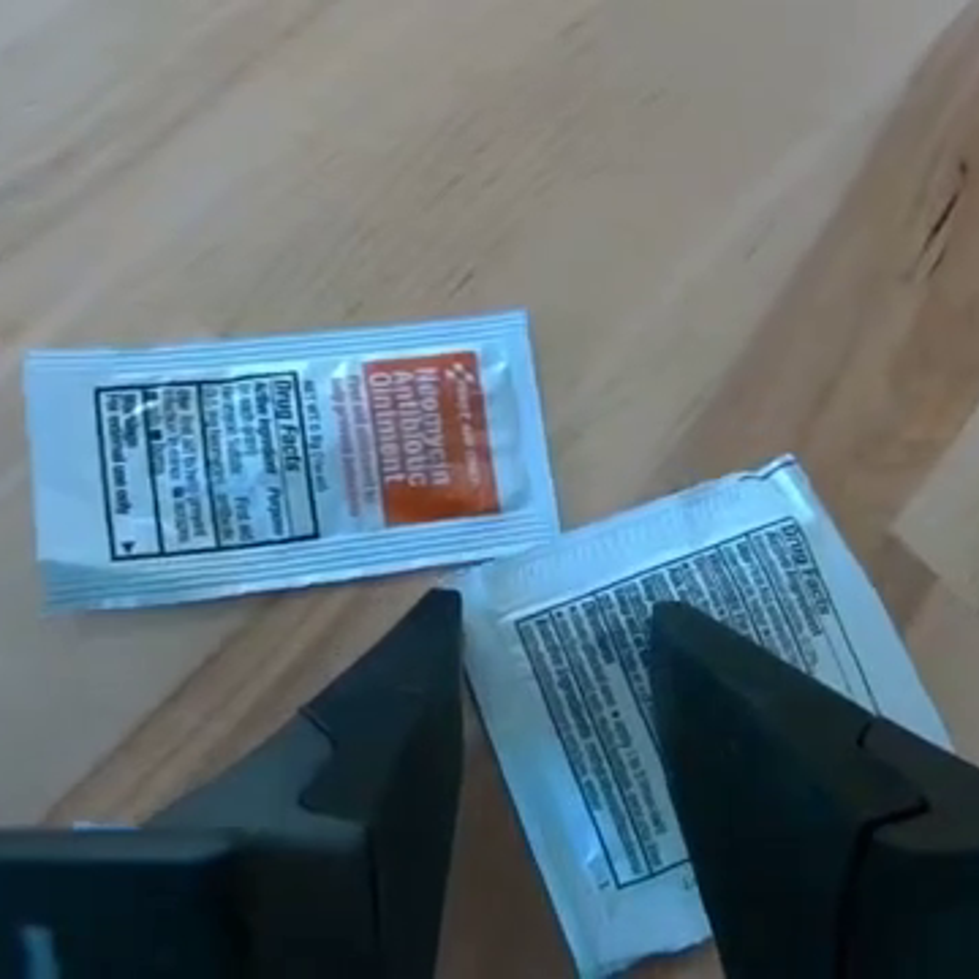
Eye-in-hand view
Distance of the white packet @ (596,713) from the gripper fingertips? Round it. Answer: around 1 centimetre
